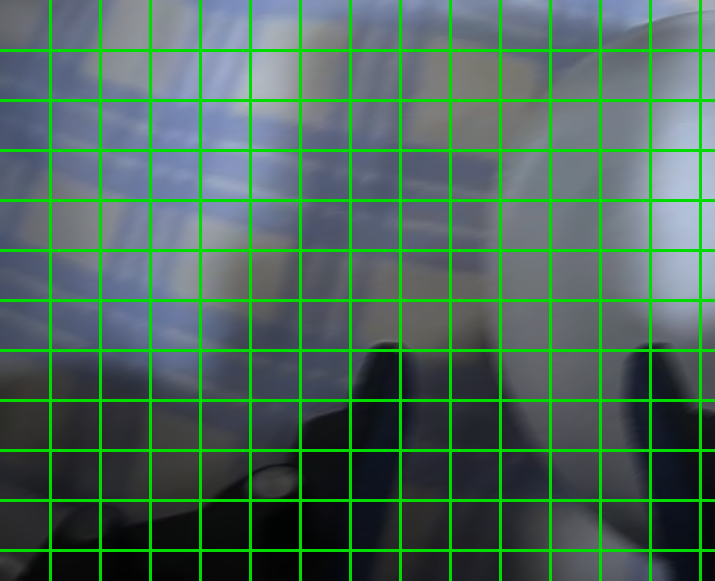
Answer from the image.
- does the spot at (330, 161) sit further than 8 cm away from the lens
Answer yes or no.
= Yes.
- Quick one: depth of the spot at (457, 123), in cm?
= 15.1
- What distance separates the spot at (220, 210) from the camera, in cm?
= 16.0
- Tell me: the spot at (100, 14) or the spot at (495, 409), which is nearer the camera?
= spot at (495, 409)
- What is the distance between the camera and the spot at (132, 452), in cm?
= 15.3
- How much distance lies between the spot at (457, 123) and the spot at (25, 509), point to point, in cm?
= 15.7
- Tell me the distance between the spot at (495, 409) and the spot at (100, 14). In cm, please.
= 15.6
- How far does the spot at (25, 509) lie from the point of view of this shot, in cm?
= 15.1
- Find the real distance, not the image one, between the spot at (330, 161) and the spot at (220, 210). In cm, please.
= 3.1
